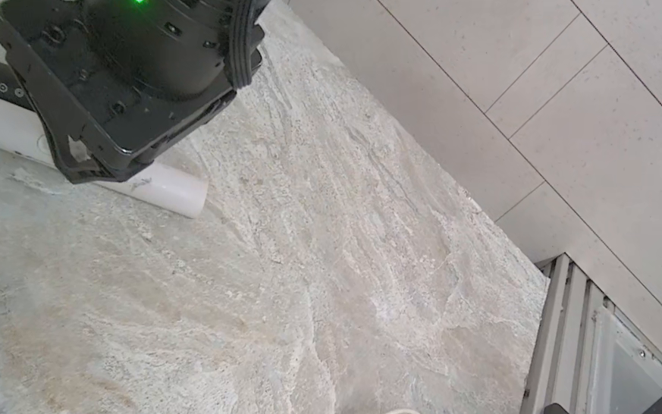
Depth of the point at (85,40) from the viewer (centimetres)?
Seen from the camera, the point at (85,40) lies at a depth of 22.8cm.

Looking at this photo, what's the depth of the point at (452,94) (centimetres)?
Relative to the camera, the point at (452,94) sits at a depth of 54.9cm.

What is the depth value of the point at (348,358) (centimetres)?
In this image, the depth of the point at (348,358) is roughly 33.4cm.

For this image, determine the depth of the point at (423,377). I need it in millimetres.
The point at (423,377) has a depth from the camera of 359mm.

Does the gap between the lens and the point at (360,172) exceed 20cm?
Yes.

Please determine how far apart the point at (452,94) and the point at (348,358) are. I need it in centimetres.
Between the point at (452,94) and the point at (348,358), the distance is 31.7cm.

